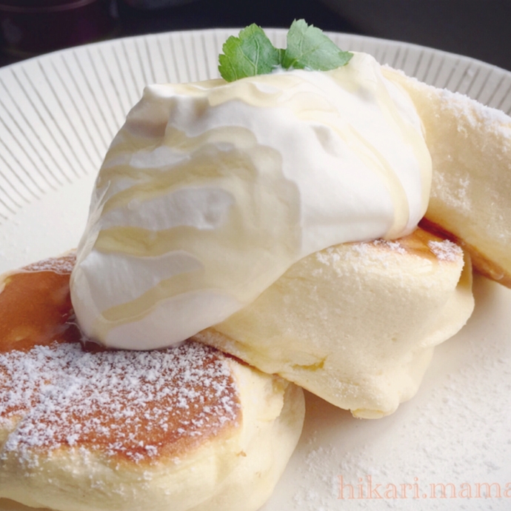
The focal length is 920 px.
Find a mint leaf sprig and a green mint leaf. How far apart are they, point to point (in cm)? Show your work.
Mint leaf sprig: at (272, 57), depth: about 25.5 cm
Green mint leaf: at (312, 49), depth: about 25.4 cm
Gap in the image plane: about 1.1 cm
Depth gap = 25.5 - 25.4 = 0.1 cm
Straight-line distance = sqrt(gap in the image plane^2 + depth gap^2) = sqrt(1.1^2 + 0.1^2) = 1.1 cm
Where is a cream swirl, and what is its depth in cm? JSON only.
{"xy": [240, 193], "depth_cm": 23.1}
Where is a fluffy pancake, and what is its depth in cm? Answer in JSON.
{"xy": [355, 321], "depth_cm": 24.5}
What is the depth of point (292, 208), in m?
0.232
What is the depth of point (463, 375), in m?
0.294
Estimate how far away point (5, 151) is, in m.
0.360
